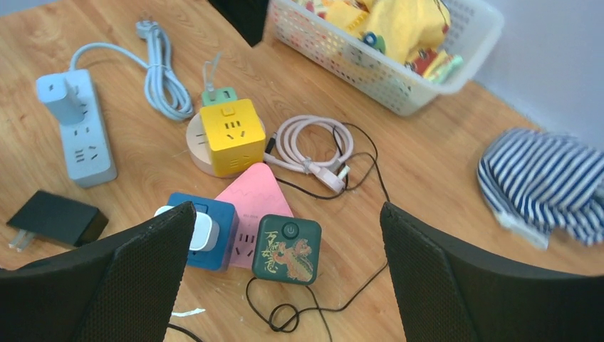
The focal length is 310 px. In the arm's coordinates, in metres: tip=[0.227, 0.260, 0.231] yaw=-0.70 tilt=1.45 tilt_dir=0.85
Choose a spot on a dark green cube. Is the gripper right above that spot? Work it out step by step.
Dark green cube: at (288, 240)
Going straight down, the gripper lands at: (269, 277)
Error right in the image ≈ 0.014 m
Error up in the image ≈ 0.030 m
Image right, in the arm's axes = (cos(yaw), sin(yaw)) = (cos(-0.70), sin(-0.70)) = (0.765, -0.644)
Image up, in the arm's axes = (-sin(yaw), cos(yaw)) = (0.644, 0.765)
Move = error right * image right + error up * image up = 0.014 * (0.765, -0.644) + 0.030 * (0.644, 0.765) = (0.030, 0.014) m
New position = tip + move = (0.227, 0.260) + (0.030, 0.014) = (0.257, 0.274) m
Length of the move = sqrt(0.030^2 + 0.014^2) = 0.033 m
Lined up (within 0.02 m)? 0.033 >= 0.02, so no
